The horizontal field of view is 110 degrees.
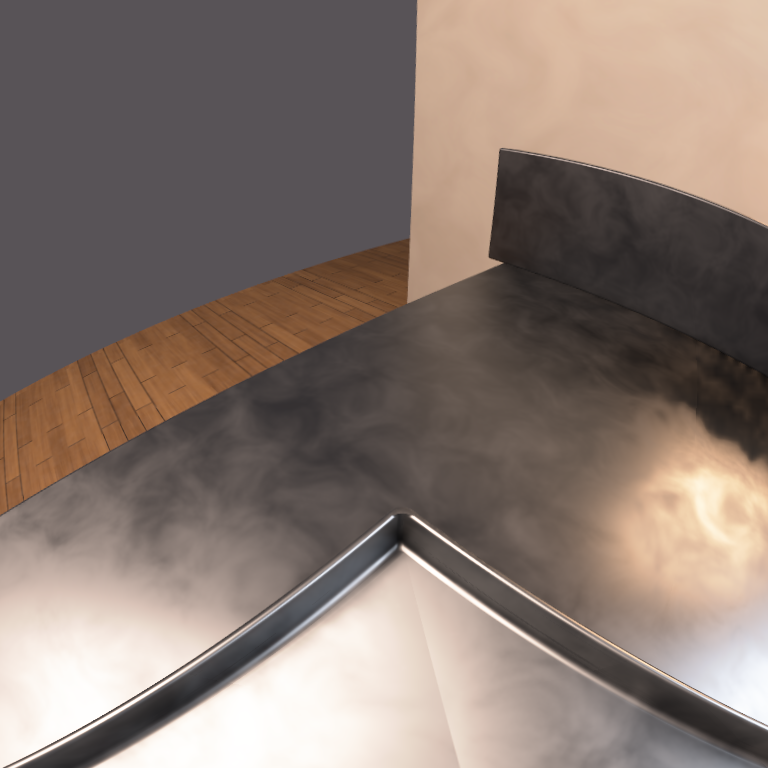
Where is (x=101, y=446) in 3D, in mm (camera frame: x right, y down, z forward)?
(-1159, 256, 1336)

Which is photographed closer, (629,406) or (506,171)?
(629,406)

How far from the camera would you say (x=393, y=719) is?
6.04 inches

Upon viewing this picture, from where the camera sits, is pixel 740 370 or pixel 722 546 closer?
pixel 722 546

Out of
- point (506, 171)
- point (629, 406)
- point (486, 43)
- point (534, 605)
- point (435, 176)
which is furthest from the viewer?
point (435, 176)

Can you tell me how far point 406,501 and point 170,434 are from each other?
0.22 meters

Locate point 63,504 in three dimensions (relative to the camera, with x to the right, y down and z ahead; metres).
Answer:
(-0.273, 0.103, 0.251)

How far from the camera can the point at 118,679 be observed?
153 millimetres

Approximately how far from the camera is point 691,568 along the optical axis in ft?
0.70

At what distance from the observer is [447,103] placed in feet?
4.68

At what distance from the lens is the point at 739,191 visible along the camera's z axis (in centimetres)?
81.8

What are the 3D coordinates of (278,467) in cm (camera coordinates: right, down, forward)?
(-8.4, 6.6, 30.5)

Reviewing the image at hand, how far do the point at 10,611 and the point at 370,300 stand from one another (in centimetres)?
235.1

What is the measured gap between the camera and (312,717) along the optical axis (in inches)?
6.00

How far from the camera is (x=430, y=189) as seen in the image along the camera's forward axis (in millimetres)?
1716

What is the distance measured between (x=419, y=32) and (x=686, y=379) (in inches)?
72.10

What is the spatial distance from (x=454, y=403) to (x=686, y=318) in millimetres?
455

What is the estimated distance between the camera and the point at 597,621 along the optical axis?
196 mm

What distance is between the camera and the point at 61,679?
0.14 m

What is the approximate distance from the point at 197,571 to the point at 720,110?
5.405ft

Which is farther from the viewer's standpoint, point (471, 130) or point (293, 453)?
point (471, 130)

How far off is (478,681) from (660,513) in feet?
0.67

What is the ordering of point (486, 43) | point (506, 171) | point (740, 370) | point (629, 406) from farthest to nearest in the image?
point (486, 43) → point (506, 171) → point (740, 370) → point (629, 406)
